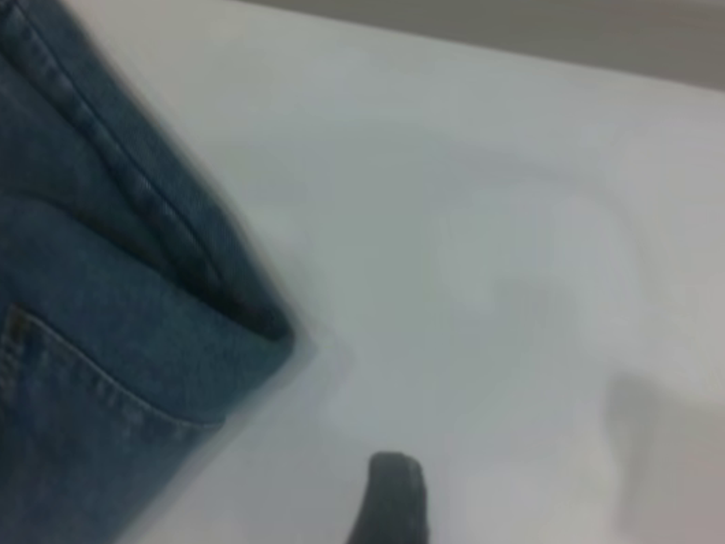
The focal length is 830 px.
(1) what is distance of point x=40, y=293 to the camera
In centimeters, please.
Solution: 38.1 cm
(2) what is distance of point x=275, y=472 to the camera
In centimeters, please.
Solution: 34.5 cm
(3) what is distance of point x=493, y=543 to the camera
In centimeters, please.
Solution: 31.1 cm
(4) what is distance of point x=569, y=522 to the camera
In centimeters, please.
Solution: 30.4 cm
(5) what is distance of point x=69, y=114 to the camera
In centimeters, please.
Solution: 42.0 cm
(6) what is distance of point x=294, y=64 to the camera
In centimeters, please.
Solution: 38.7 cm
